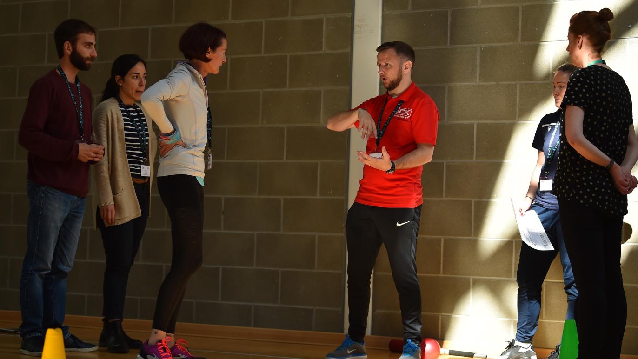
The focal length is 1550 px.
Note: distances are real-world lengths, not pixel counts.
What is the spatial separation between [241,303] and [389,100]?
2.45m

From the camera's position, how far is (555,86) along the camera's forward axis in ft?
25.3

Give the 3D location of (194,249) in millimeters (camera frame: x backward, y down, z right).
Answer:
(-6290, 286, -505)

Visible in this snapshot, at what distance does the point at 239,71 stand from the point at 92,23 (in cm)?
130

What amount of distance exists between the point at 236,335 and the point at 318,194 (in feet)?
3.36

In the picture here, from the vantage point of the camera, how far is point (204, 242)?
10023mm

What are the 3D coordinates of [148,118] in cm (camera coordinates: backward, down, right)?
(-829, -33, -91)

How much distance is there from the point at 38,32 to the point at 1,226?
138 centimetres

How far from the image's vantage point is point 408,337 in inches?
298

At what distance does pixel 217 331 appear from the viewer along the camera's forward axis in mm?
9702

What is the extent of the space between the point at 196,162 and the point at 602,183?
70.0 inches

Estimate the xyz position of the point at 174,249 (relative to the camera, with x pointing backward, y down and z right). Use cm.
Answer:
(-631, 29, -59)

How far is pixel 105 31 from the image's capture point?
416 inches

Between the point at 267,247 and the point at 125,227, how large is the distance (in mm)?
2044

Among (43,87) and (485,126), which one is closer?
(43,87)

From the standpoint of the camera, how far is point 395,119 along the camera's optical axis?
757cm

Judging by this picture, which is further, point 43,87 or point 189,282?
point 189,282

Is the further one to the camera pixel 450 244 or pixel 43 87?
pixel 450 244

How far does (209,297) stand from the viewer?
32.4ft

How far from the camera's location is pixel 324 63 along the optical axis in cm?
952

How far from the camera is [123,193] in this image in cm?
770
